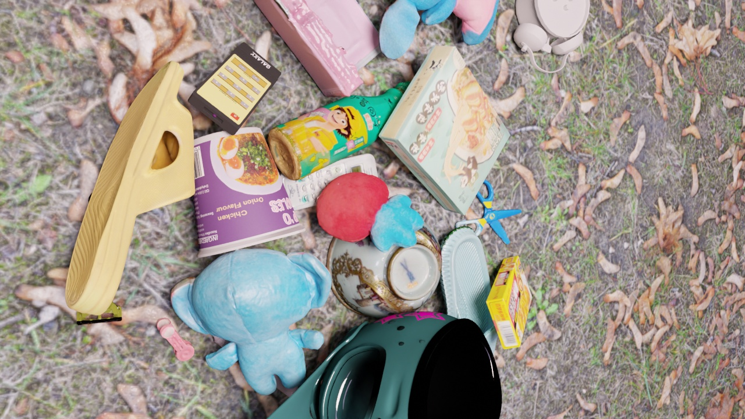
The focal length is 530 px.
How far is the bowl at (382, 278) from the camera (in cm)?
70.0
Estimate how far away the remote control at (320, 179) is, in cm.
68.4
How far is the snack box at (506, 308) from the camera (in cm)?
78.0
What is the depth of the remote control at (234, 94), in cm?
58.2
